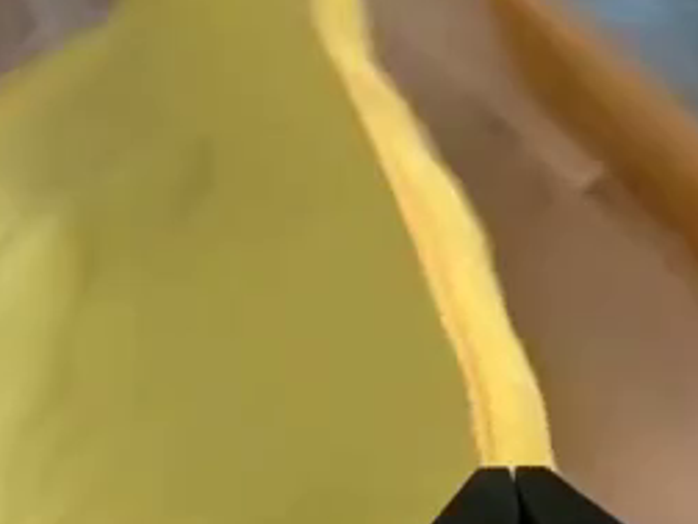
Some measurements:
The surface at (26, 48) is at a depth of 468 mm.
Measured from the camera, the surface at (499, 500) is 90 mm away.
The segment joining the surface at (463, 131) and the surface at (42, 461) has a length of 179 mm.
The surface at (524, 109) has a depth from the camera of 317 mm.
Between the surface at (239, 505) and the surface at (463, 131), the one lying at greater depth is the surface at (463, 131).
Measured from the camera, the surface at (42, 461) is 285 mm away.
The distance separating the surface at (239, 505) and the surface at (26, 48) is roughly 308 mm.
